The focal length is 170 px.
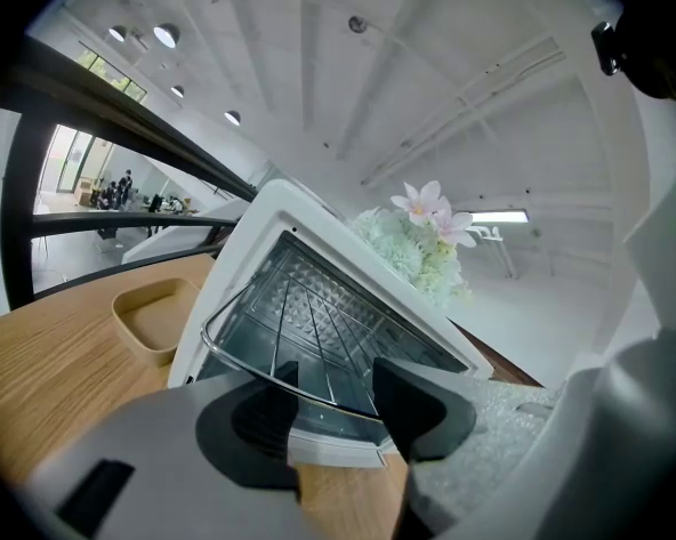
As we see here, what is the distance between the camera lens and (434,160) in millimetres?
2670

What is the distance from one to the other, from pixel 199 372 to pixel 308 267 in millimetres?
278

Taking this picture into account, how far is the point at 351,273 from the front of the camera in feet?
0.444

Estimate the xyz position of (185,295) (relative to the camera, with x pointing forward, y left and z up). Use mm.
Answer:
(266, 291, -47)

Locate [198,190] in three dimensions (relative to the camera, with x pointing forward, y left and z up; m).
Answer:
(4.178, 4.252, 2.472)

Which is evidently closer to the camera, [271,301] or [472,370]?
[472,370]

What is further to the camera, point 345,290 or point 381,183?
point 381,183

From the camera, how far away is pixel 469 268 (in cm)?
343.2

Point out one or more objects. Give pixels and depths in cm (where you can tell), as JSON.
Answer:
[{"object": "wire rack", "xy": [241, 362]}, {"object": "wide setting", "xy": [337, 380], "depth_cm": 37.6}]

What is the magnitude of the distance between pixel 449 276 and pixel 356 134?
472.0cm

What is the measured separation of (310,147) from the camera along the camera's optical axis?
4871mm

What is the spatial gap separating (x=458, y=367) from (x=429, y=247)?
19.9 cm

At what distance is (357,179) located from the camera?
5.359m

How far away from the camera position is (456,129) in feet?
5.633

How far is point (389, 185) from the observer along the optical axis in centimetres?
450.5

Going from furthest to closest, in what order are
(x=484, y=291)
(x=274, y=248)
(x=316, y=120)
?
(x=316, y=120) → (x=484, y=291) → (x=274, y=248)

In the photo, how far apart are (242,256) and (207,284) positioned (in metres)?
0.037

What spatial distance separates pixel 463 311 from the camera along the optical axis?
10.027ft
